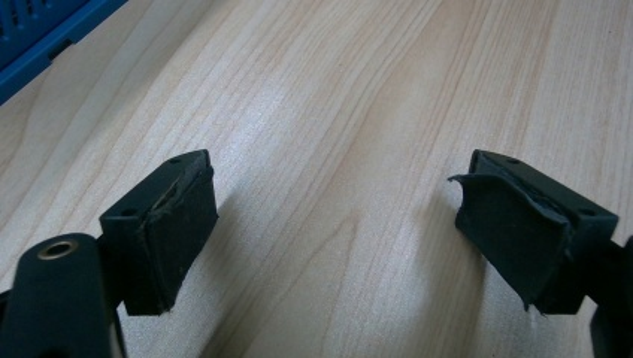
Operator: The point at (259, 85) is how far from the camera?
A. 26.2 cm
B. 56.6 cm
C. 5.7 cm
D. 12.2 cm
Robot: D
Operator: The point at (405, 123) is how far from the camera?
A. 11.6 cm
B. 6.5 cm
Robot: A
Operator: The point at (166, 169) is how far from the camera?
A. 5.2 cm
B. 12.2 cm
C. 3.4 cm
D. 8.0 cm
Robot: D
Operator: The point at (179, 273) is how far from the camera?
A. 7.4 cm
B. 4.4 cm
Robot: A
Operator: The point at (81, 245) is how far from the camera?
A. 13.5 cm
B. 6.3 cm
Robot: B
Operator: The point at (38, 99) is how far from the camera?
A. 11.8 cm
B. 6.0 cm
Robot: A
Operator: From the camera, how far is the point at (369, 288)?
A. 9.2 cm
B. 4.6 cm
C. 18.7 cm
Robot: A
Operator: How far is it from the point at (166, 169) over to the point at (38, 99)?
A. 8.0 cm
B. 2.3 cm
C. 4.3 cm
Robot: A
